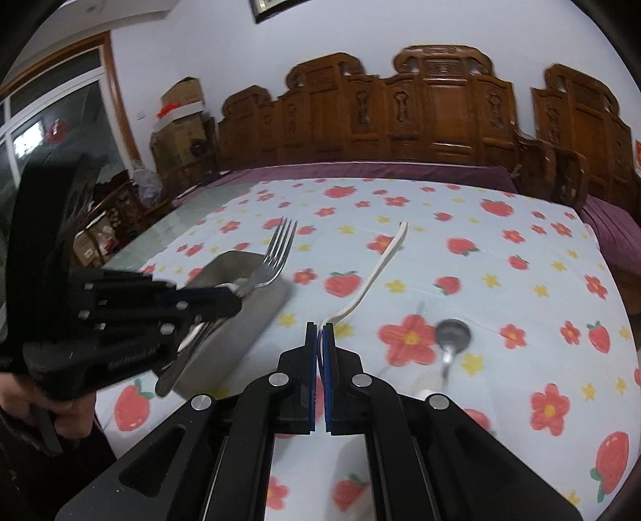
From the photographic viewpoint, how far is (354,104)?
1123mm

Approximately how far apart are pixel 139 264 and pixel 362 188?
65.0 centimetres

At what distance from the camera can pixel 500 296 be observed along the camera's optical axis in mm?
249

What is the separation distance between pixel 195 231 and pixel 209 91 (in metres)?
1.865

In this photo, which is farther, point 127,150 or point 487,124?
point 127,150

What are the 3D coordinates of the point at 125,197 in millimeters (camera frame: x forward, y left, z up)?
(1044, 1106, 414)

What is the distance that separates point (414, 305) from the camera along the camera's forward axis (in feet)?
0.909

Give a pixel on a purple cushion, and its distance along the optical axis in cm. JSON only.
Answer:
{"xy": [361, 170], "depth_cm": 107.8}

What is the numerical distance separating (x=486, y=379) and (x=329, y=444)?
0.522 ft

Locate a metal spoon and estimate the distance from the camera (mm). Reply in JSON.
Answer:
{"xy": [452, 337], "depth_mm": 223}

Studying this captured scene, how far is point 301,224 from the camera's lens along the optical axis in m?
0.499

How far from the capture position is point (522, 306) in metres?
0.227

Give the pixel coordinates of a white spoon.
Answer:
[377, 271]

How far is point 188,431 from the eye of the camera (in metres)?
0.051

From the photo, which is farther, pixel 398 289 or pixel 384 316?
pixel 398 289

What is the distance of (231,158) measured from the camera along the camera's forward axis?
5.840ft

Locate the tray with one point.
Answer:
[240,321]

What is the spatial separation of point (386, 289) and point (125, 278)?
28.3 cm

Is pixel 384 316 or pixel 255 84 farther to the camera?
pixel 255 84

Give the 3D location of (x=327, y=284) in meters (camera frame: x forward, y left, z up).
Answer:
(0.340, -0.012, -0.019)

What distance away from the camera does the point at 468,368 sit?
0.196 metres
